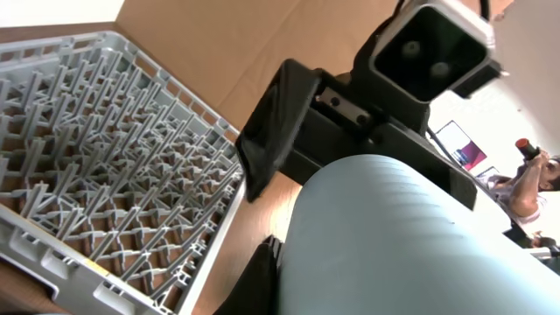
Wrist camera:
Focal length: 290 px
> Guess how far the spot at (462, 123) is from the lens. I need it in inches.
Depth: 122.4 inches.
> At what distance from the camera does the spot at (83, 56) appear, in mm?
The camera is 609 millimetres from the spot at (83, 56).
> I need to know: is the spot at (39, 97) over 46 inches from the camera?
No
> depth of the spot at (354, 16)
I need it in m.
About 0.764 metres.
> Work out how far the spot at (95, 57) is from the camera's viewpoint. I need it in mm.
The spot at (95, 57) sits about 646 millimetres away.
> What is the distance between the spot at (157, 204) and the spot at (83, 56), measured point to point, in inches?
~14.4 inches
